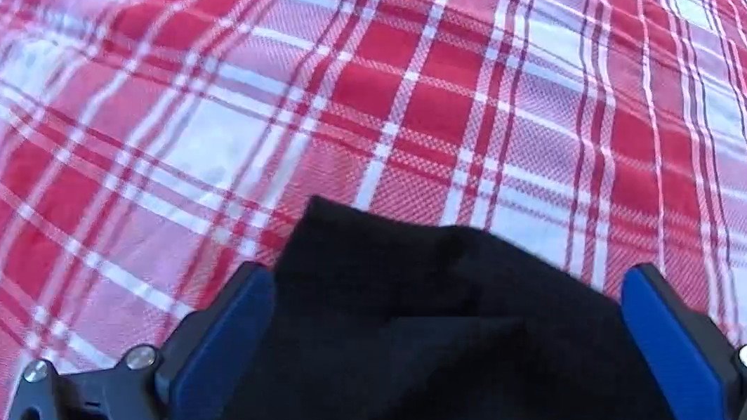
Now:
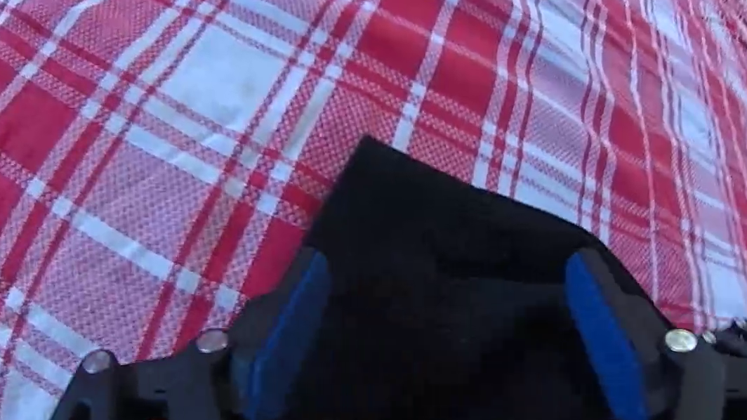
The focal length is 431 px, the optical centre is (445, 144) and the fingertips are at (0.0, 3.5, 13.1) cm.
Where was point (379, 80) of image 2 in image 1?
[352, 126]
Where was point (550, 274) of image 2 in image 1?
[512, 302]
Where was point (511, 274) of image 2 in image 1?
[470, 303]
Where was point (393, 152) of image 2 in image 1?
[340, 205]
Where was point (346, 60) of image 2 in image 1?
[321, 111]
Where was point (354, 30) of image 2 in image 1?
[327, 82]
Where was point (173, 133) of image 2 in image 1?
[174, 195]
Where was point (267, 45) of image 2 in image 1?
[250, 109]
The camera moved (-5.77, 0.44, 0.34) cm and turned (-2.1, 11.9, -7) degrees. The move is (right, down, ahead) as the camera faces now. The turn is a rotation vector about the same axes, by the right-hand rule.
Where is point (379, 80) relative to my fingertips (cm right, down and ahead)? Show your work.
Match in image 1: (352, 126)
Lens distortion: small
With the camera's turn undone = (352, 126) rotated by (2.1, -11.9, 7) degrees = (256, 91)
Disparity in x = 256 - 379 = -123 px
Pixels from centre = 256 - 445 = -189 px
Depth = (focal length · move right - pixels from centre · move ahead) / disparity = (431 · (-5.77) - (-189) · 0.34) / (-123) = (-2486.87 - (-64.26)) / (-123) = -2422.61 / (-123) = 19.7 cm
Right of the camera = (x - centre x) · depth / focal length = (379 - 445) · 19.7 / 431 = -3.0 cm
Down from the camera = (y - centre y) · depth / focal length = (80 - 144) · 19.7 / 431 = -2.9 cm
Offset = (right, down, depth) - fingertips = (-3.0, -2.9, 19.7) - (0.0, 3.5, 13.1) = (-3.0, -6.4, 6.6) cm
Between the fingers? no
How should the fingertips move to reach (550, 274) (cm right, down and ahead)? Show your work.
Match in image 1: (512, 302)
Lens distortion: small
With the camera's turn undone = (512, 302) rotated by (2.1, -11.9, 7) degrees = (403, 285)
Disparity in x = 403 - 550 = -147 px
Pixels from centre = 403 - 445 = -42 px
Depth = (focal length · move right - pixels from centre · move ahead) / disparity = (431 · (-5.77) - (-42) · 0.34) / (-147) = (-2486.87 - (-14.28)) / (-147) = -2472.59 / (-147) = 16.8 cm
Right of the camera ≈ 4.3 cm
Down from the camera ≈ 5.4 cm
Offset = (right, down, depth) - fingertips = (4.3, 5.4, 16.8) - (0.0, 3.5, 13.1) = (4.3, 1.9, 3.7) cm
Between the fingers? no
